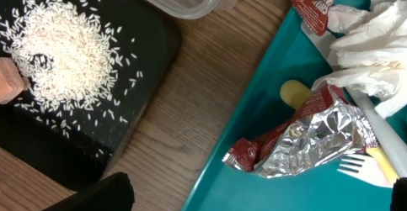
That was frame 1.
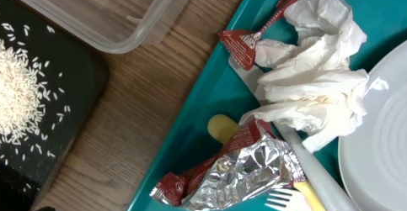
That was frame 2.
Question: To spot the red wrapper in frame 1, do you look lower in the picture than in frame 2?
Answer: no

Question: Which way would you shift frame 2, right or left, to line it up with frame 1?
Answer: right

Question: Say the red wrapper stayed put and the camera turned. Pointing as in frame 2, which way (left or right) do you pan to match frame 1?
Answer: left

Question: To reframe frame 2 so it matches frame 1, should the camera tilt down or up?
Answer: down

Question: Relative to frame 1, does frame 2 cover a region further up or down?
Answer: up

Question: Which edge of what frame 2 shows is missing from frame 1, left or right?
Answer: right

